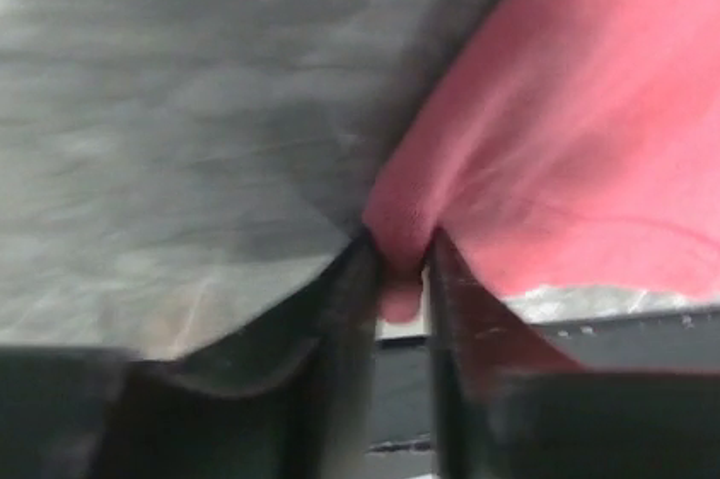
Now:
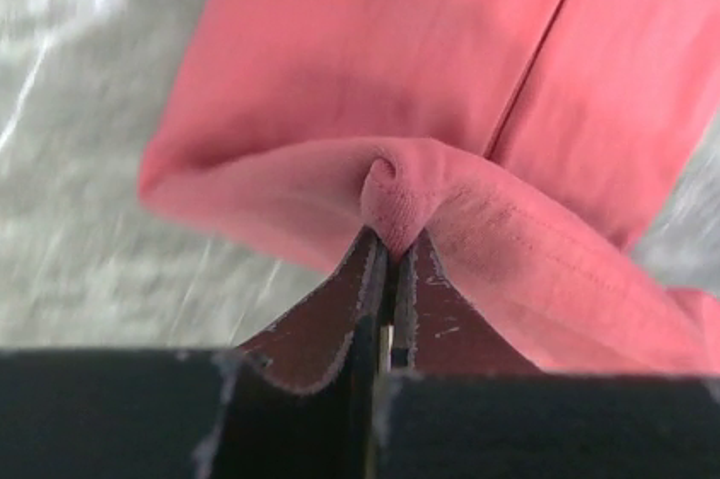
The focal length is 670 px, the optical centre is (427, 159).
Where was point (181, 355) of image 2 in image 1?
on the gripper
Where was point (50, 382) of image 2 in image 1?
on the gripper
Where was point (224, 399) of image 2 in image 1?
on the gripper
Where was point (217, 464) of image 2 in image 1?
on the gripper
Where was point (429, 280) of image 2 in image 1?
on the gripper
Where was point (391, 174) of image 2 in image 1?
moved
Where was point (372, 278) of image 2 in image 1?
on the gripper
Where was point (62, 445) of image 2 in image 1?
on the gripper
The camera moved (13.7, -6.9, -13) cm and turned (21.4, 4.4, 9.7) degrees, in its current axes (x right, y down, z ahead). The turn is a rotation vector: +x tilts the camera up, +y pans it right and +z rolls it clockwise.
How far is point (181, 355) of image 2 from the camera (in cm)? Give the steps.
Same point in image 1: it moves with the camera, so can't triangulate
Depth by eye ~ 3.4 cm
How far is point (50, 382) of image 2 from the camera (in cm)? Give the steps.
Same point in image 1: it moves with the camera, so can't triangulate
Depth by eye ~ 3.3 cm
